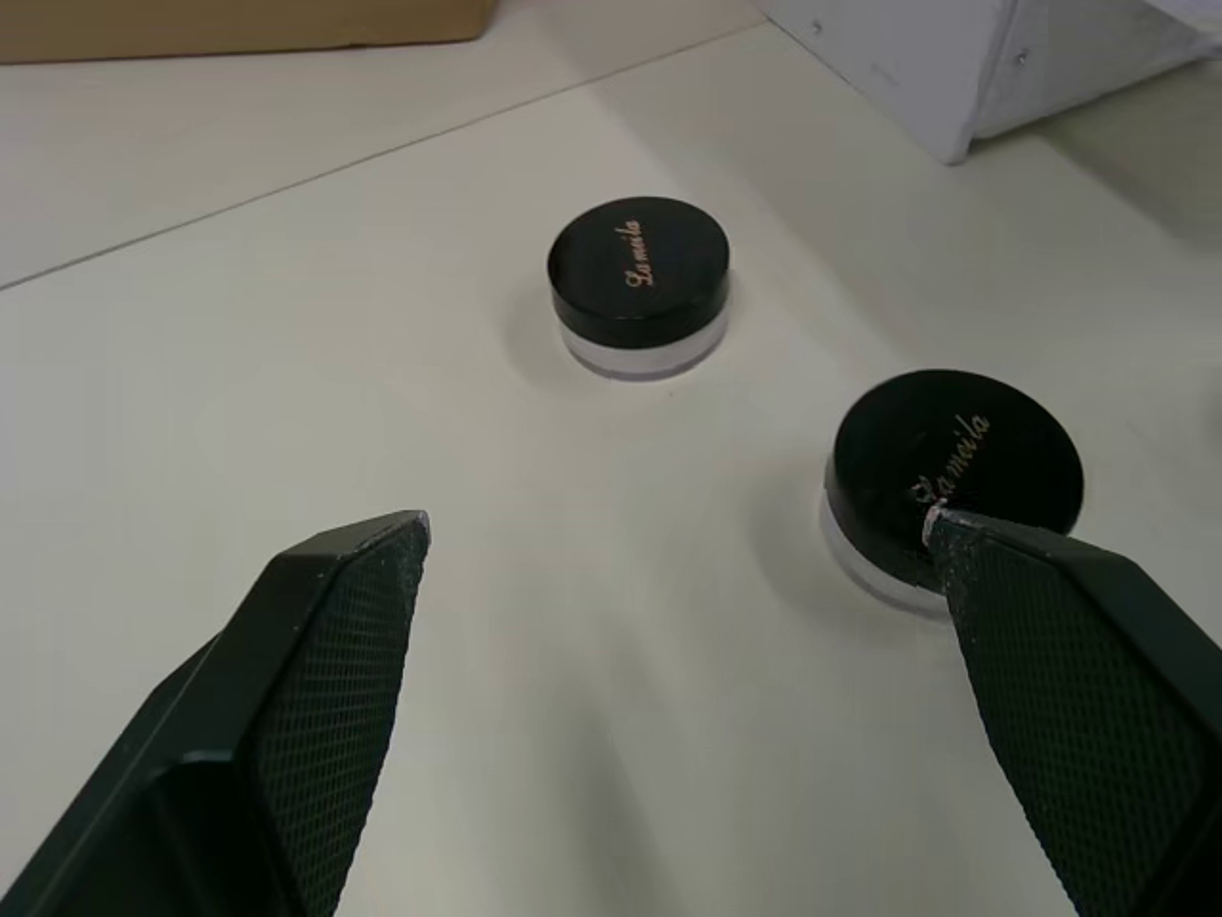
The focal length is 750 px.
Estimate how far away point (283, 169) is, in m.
0.311
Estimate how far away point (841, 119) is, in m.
0.277
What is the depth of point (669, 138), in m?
0.287
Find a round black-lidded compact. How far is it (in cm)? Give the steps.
Location: (638, 268)
Opposite edges: (638, 197), (638, 379)
Size in pixels = 379 - 197 = 182 px
True size: about 5.4 cm
Distance from the camera = focal length * true size / size in pixels = 750 * 5.4 / 182 = 22.3 cm
